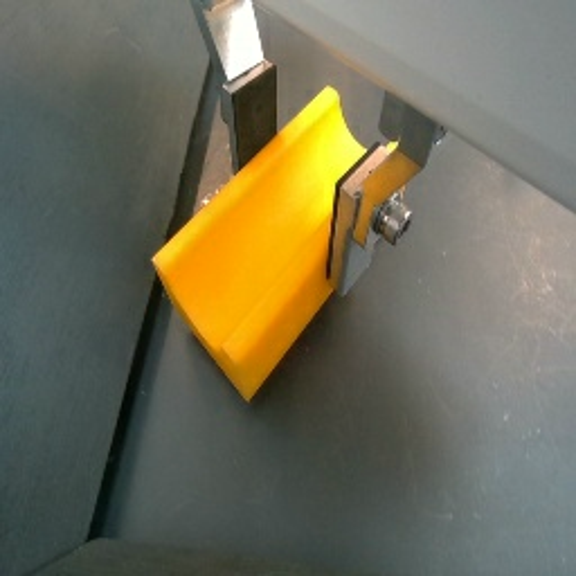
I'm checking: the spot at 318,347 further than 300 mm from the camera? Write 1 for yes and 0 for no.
0
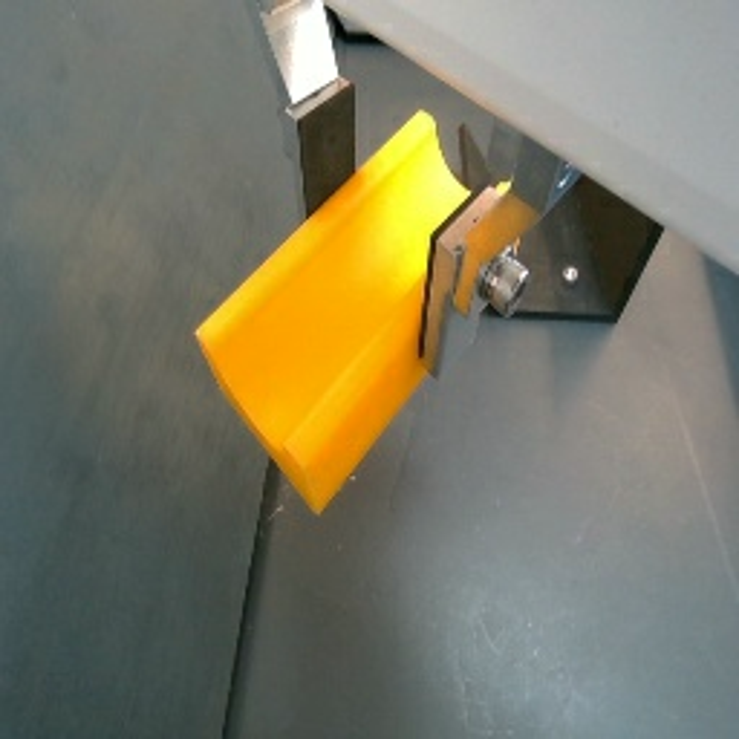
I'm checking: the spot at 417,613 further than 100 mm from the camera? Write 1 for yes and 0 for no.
1
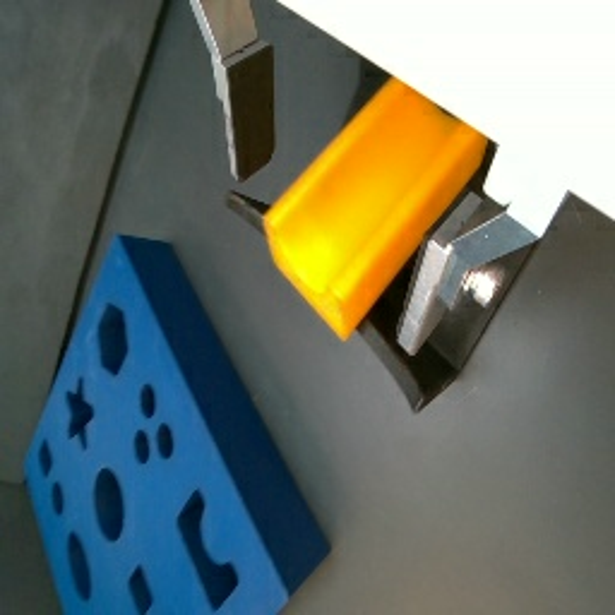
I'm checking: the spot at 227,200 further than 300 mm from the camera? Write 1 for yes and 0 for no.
0
